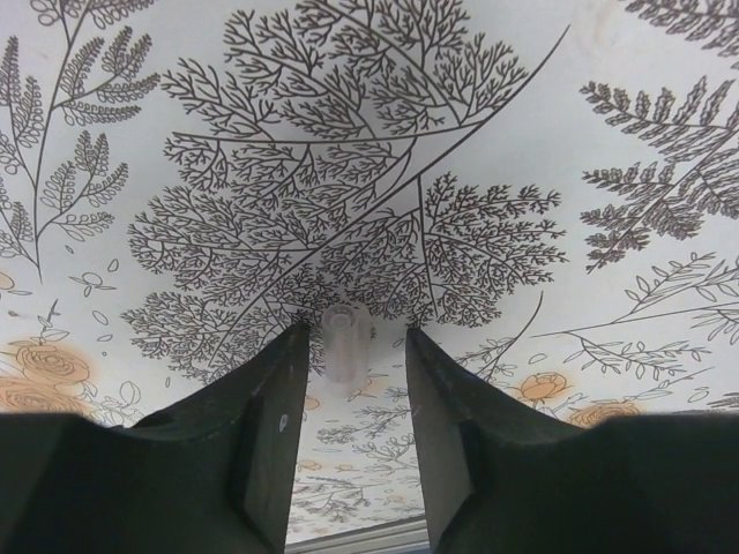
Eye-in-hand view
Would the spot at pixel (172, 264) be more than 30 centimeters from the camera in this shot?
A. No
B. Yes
A.

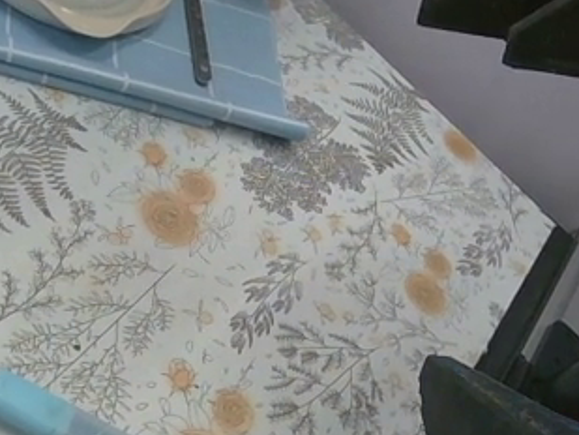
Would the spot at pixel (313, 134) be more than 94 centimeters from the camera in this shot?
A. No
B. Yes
A.

